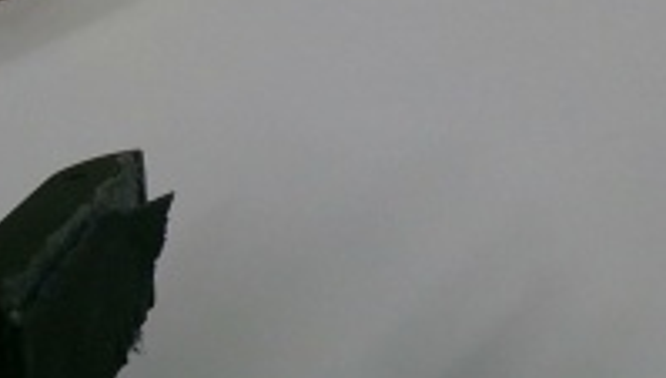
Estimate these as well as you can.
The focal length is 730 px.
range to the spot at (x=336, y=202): 20.5cm
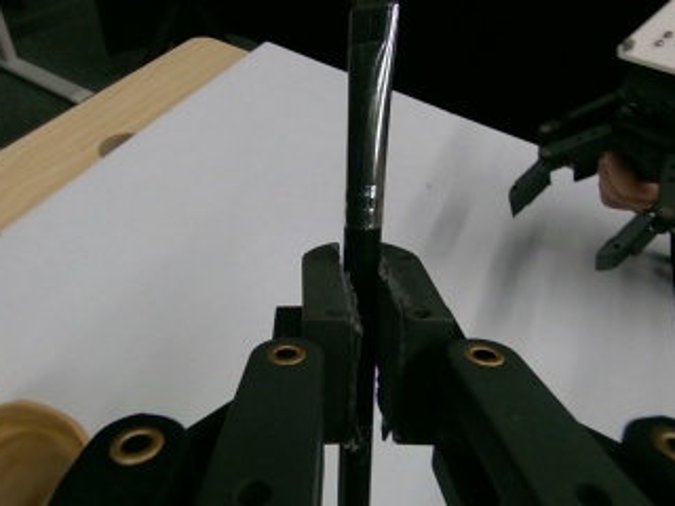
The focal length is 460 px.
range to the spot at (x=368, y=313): 9.7cm
